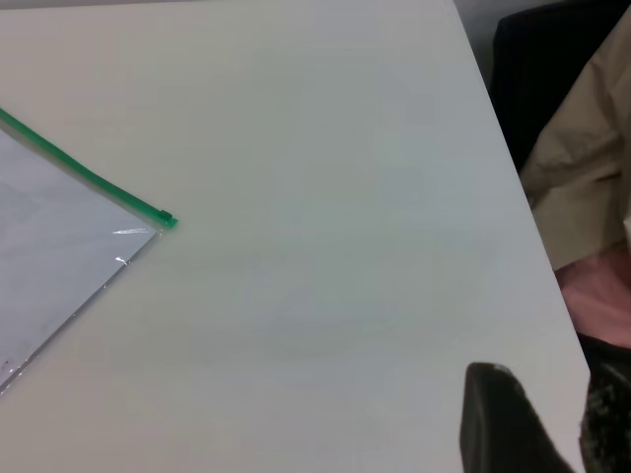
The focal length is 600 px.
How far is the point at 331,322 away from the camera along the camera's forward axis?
0.51 metres

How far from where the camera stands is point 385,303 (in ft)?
1.72

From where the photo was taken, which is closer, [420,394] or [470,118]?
[420,394]

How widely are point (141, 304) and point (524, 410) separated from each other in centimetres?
45.1

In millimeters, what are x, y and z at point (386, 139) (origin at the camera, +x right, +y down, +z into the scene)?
(80, -106, 622)

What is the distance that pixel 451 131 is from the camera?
63.0 cm

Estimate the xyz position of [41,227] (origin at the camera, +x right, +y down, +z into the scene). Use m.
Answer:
(-0.245, -0.013, 0.553)

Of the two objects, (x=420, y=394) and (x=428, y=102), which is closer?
(x=420, y=394)

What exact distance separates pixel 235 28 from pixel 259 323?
375mm

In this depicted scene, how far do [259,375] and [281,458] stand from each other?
0.218ft

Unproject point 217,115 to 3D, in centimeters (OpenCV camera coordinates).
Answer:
(-9.7, -13.2, 63.1)

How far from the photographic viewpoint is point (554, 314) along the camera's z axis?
525 mm

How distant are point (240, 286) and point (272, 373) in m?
0.09

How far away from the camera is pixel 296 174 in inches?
23.38

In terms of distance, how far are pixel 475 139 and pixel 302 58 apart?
214 mm

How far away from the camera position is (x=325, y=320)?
1.686 ft

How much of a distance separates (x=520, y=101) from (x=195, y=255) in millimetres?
457

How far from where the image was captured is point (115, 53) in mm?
673

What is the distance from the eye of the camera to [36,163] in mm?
591

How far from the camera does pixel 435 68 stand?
2.228ft
